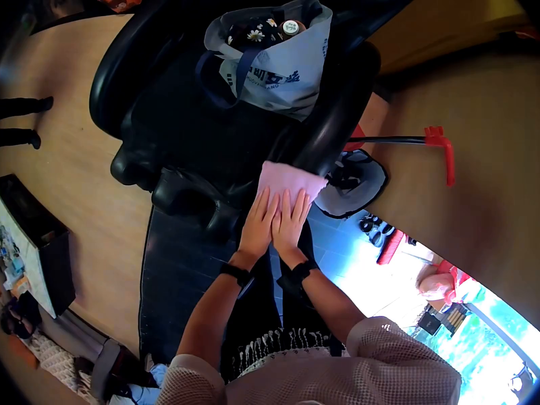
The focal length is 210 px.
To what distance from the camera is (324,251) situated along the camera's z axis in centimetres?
120.3

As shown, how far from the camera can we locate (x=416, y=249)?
1326 millimetres

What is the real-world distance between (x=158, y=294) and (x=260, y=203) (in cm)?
126.9

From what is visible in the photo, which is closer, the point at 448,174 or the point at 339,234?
the point at 448,174

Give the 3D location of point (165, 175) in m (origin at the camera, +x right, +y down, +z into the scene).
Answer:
(-0.371, -0.094, 0.664)

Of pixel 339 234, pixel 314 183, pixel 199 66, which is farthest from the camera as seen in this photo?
pixel 339 234

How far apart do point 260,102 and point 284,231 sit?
312 mm

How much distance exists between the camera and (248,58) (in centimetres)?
29.0

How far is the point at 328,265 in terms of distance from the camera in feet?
4.149

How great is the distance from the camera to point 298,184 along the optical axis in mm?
445

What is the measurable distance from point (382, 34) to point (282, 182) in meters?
0.867

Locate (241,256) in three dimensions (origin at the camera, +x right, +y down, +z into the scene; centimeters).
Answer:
(-6.3, 11.8, 43.9)

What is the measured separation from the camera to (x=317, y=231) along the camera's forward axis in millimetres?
1137

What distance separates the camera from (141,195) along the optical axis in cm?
105.2

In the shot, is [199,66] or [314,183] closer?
[199,66]

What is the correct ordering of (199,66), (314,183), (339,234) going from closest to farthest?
(199,66) < (314,183) < (339,234)

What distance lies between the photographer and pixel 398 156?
94.6 cm

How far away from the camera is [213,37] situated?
358 mm

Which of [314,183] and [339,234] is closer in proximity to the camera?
[314,183]

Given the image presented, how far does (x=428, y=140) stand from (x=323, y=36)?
34.0cm

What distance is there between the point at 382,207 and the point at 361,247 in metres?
0.501

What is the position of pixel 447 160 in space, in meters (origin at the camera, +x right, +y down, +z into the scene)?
(0.401, -0.097, 0.333)

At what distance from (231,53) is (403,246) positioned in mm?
1566
